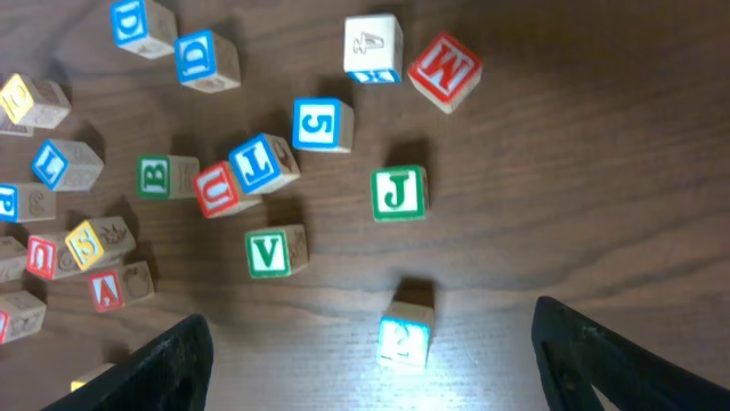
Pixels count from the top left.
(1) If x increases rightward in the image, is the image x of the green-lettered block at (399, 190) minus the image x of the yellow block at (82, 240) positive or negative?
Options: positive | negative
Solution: positive
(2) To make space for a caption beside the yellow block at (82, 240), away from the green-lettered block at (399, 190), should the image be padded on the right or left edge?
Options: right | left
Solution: left
